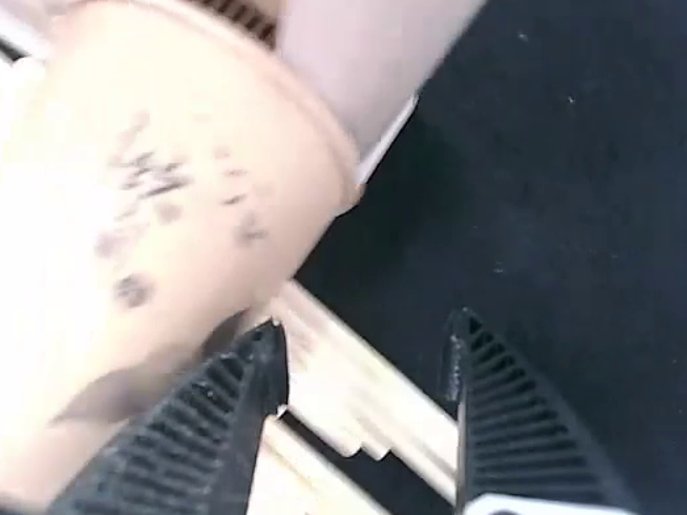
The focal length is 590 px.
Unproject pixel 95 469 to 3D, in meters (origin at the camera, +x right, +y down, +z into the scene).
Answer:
(-0.037, 0.032, 0.089)

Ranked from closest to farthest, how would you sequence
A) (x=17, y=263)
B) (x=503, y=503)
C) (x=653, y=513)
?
(x=503, y=503)
(x=17, y=263)
(x=653, y=513)

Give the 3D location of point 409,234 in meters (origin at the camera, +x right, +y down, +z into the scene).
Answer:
(0.020, -0.007, 0.186)

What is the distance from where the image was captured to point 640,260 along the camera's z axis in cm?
20.2

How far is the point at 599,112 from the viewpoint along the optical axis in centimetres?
21.0

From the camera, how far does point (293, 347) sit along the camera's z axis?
169 millimetres

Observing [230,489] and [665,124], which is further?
[665,124]

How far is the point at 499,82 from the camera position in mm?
205

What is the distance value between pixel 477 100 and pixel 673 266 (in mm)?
86

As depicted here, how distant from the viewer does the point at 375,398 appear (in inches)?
6.72

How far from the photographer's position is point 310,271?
178 mm

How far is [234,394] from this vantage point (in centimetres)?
10.7

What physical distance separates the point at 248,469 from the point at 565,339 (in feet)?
0.396

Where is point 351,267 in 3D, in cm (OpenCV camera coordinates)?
(0.2, 0.3, 18.0)

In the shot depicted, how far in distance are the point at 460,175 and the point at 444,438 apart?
82 mm

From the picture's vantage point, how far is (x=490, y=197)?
195 mm

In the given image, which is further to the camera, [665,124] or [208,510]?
[665,124]

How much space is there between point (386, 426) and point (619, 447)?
0.075 meters

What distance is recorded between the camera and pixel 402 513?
0.550 ft

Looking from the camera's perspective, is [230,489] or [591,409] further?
[591,409]

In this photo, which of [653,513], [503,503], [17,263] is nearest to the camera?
[503,503]

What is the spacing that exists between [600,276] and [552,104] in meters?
0.061

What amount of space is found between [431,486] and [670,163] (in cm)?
13.9
